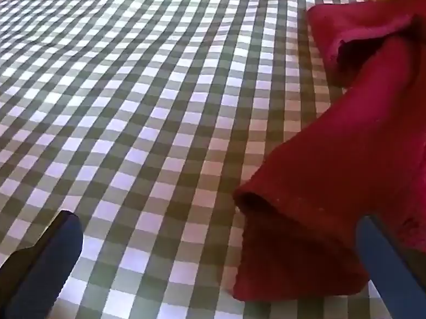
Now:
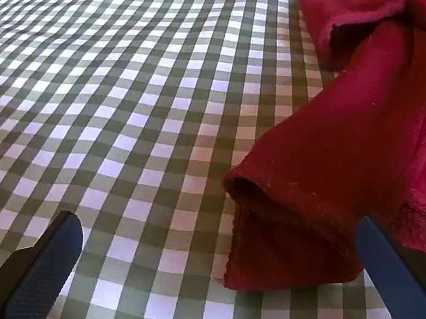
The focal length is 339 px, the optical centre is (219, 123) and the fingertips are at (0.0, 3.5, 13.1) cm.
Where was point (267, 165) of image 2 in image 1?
[276, 181]
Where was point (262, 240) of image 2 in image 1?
[270, 253]
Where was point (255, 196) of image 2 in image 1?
[264, 210]
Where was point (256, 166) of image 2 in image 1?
[265, 182]
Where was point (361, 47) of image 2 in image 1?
[369, 63]
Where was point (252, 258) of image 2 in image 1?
[260, 270]
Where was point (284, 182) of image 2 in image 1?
[292, 197]
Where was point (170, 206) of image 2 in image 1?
[181, 219]
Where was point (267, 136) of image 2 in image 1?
[276, 153]
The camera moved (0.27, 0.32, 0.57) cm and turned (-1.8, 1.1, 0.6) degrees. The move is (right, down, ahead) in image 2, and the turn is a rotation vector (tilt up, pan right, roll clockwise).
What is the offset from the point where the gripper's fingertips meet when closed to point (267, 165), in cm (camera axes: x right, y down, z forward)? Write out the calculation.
Same point in image 1: (276, 181)
Lens distortion: small
Corrected for the turn = (276, 181) rotated by (1.8, -1.1, -0.6) degrees = (270, 169)
Disparity in y = 169 - 165 = 4 px, too small to triangulate
Estimated depth ≈ 16.0 cm
Right of the camera = (x - centre x) · depth / focal length = (267 - 219) · 16.0 / 339 = 2.3 cm
Down from the camera = (y - centre y) · depth / focal length = (165 - 123) · 16.0 / 339 = 2.0 cm
Offset = (right, down, depth) - fingertips = (2.3, 2.0, 16.0) - (0.0, 3.5, 13.1) = (2.3, -1.5, 2.9) cm
Would closing now pinch that exact spot? no
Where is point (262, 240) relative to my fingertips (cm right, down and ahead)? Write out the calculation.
Same point in image 1: (270, 253)
Lens distortion: small
Corrected for the turn = (270, 253) rotated by (1.8, -1.1, -0.6) degrees = (264, 240)
Disparity in x = 264 - 262 = 2 px, too small to triangulate
Estimated depth ≈ 16.3 cm
Right of the camera ≈ 2.1 cm
Down from the camera ≈ 5.9 cm
Offset = (right, down, depth) - fingertips = (2.1, 5.9, 16.3) - (0.0, 3.5, 13.1) = (2.1, 2.4, 3.2) cm
Would closing now pinch that exact spot? no
